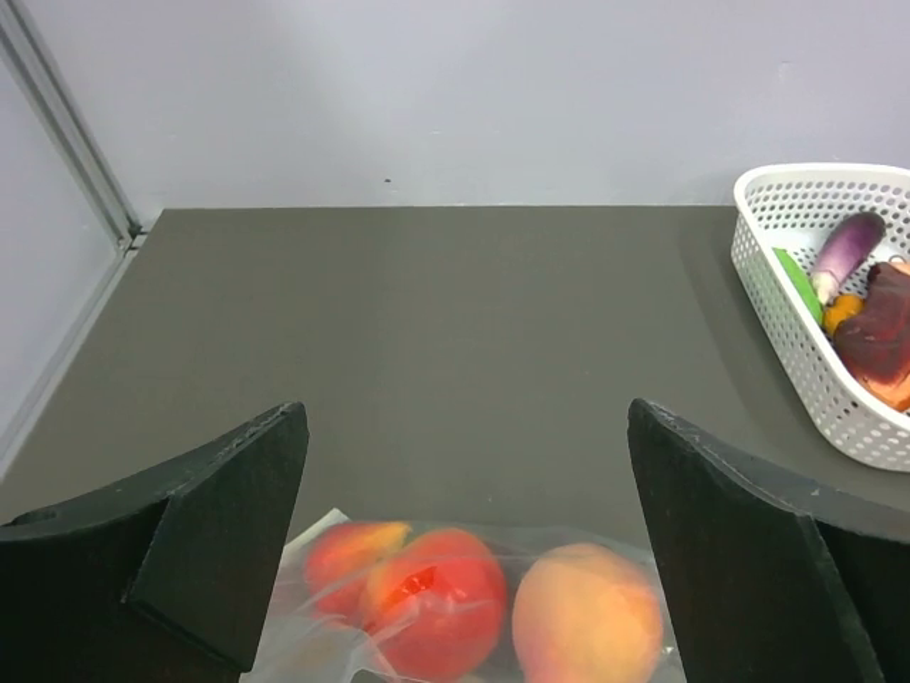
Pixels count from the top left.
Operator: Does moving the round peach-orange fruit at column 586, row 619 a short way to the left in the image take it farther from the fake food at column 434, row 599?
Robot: no
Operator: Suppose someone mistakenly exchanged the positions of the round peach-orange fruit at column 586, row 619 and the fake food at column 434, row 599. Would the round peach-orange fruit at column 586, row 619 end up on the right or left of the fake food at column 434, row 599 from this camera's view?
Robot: left
